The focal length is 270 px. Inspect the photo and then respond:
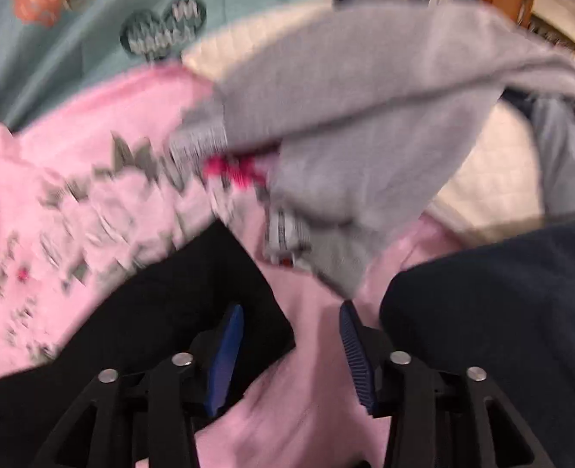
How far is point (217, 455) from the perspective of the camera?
0.110 m

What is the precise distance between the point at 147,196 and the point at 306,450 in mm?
221

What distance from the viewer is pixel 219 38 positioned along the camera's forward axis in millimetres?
257

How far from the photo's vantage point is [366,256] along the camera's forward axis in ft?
0.639

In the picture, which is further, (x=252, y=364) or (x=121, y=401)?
(x=252, y=364)

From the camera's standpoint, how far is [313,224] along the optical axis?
20.8 cm

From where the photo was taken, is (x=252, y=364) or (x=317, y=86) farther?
(x=317, y=86)

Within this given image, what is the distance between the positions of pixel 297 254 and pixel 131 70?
1.157ft

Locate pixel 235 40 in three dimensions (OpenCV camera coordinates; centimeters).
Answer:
(-6.3, -22.8, 24.9)

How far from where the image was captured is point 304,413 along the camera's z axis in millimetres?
133

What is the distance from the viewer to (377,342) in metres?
0.087

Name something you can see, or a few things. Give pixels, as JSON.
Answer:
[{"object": "pants", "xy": [167, 327]}]

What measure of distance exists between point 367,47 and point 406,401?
0.231 meters

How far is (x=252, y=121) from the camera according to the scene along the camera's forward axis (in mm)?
207

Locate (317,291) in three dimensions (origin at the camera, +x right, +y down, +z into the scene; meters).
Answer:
(0.021, 0.040, 0.183)

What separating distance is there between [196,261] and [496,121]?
11.47 inches

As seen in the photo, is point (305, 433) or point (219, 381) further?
point (305, 433)

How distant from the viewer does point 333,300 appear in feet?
0.592
